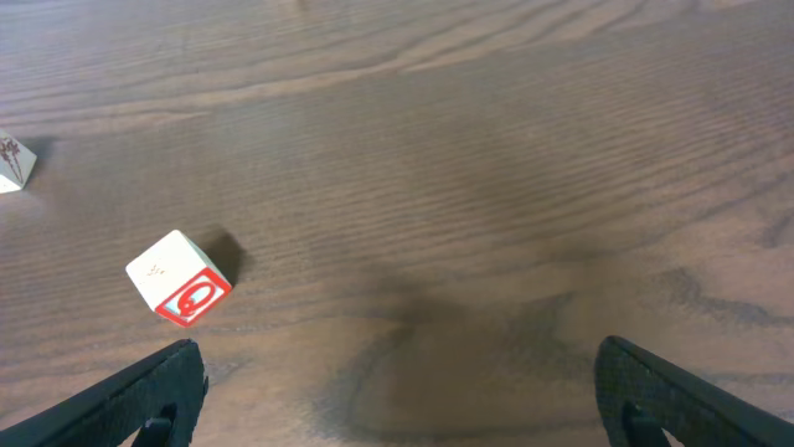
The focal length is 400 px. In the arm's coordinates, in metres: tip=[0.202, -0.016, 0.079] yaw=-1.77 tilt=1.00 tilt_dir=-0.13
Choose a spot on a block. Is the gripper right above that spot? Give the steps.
Block: pixel (180, 283)
Where the gripper would land: (417, 419)
Gap right in the image ≈ -0.108 m
Gap up in the image ≈ 0.054 m
Image right, in the arm's axes = (cos(yaw), sin(yaw)) = (cos(-1.77), sin(-1.77)) = (-0.198, -0.980)
Image up, in the arm's axes = (-sin(yaw), cos(yaw)) = (0.980, -0.198)
Move = gap right × image right + gap up × image up = -0.108 × (-0.198, -0.980) + 0.054 × (0.980, -0.198) = (0.074, 0.095) m
Goal = tip + move = (0.202, -0.016) + (0.074, 0.095) = (0.276, 0.079) m
Distance to move = √(0.074² + 0.095²) = 0.120 m
Lined up (within 0.02 m)? 0.120 ≥ 0.02, so no
